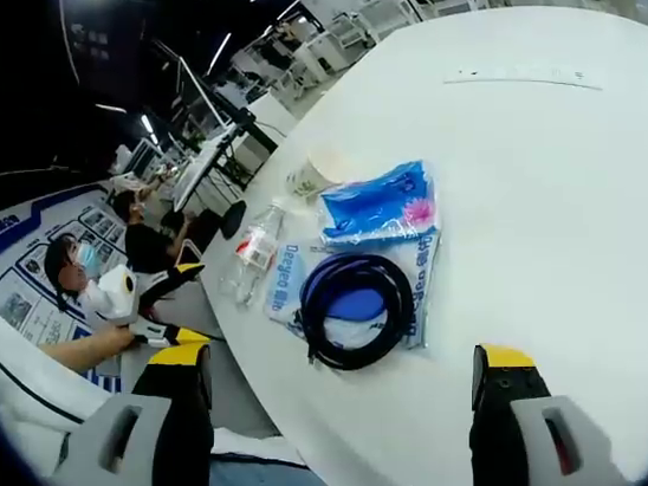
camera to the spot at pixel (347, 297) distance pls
approx. 9.5 inches
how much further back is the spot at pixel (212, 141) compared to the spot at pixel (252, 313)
approx. 12.1 inches
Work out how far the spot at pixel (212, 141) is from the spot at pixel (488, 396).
approx. 31.6 inches
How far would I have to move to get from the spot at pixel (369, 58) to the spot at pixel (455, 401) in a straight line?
approx. 36.2 inches
